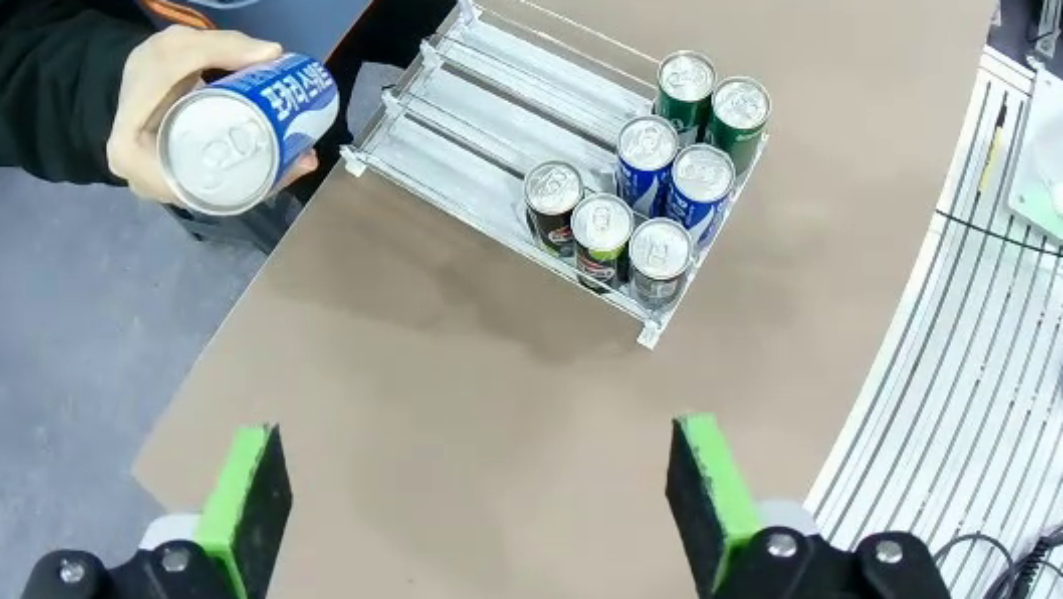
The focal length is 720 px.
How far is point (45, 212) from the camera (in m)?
1.93
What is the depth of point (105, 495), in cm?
156.9
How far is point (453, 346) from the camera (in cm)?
69.6
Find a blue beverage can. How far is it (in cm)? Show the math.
Pixel: (648, 141)
Edges: (617, 156), (667, 170)
Size in the image = √((667 - 617)² + (170 - 156)²) = 52 px
Actual size ≈ 4.3 cm
Depth = focal length × actual size / size in the image = 720 × 4.3 / 52 = 59.5 cm
